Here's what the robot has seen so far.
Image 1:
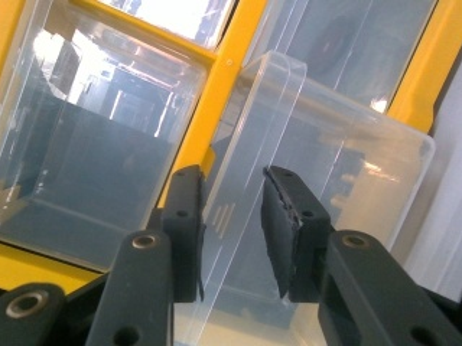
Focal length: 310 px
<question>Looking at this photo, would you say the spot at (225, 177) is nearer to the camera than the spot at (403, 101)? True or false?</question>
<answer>True.</answer>
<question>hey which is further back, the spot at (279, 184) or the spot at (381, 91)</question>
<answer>The spot at (381, 91).</answer>
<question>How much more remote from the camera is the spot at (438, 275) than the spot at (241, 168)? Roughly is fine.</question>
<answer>~2 inches.</answer>
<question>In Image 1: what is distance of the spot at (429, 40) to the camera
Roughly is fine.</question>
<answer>~6 inches.</answer>
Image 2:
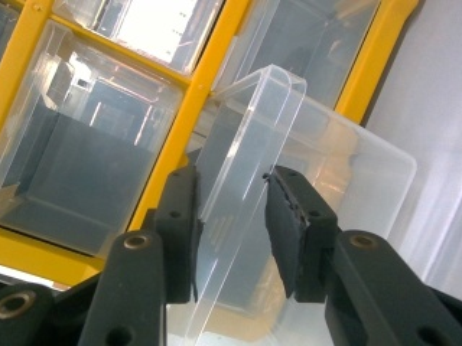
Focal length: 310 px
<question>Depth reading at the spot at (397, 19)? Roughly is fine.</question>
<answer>~8 inches.</answer>
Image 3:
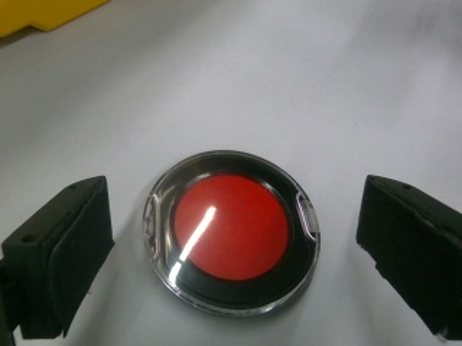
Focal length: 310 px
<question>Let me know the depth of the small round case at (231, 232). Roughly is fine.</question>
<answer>~4 inches.</answer>
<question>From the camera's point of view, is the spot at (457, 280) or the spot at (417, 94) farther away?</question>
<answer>The spot at (417, 94).</answer>
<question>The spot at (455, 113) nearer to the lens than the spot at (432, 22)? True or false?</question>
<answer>True.</answer>
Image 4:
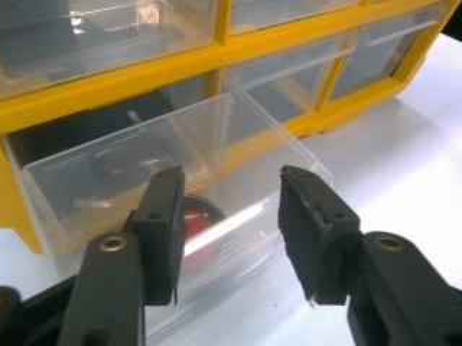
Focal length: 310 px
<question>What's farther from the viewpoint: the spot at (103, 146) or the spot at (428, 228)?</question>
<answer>The spot at (428, 228).</answer>
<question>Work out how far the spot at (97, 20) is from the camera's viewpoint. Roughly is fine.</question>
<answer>~5 inches.</answer>
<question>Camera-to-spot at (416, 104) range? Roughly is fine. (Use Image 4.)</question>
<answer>~15 inches.</answer>
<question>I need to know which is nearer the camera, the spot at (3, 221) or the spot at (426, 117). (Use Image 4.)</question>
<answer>The spot at (3, 221).</answer>
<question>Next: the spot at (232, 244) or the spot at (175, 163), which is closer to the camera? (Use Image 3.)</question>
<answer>The spot at (232, 244).</answer>
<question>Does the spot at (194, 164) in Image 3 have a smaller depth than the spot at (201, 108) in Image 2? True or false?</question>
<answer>True.</answer>
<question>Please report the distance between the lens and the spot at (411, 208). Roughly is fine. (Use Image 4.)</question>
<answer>~11 inches.</answer>
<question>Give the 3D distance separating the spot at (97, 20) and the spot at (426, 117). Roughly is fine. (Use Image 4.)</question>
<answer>~14 inches.</answer>
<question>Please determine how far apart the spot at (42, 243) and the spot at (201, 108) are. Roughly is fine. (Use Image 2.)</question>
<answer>~5 inches.</answer>
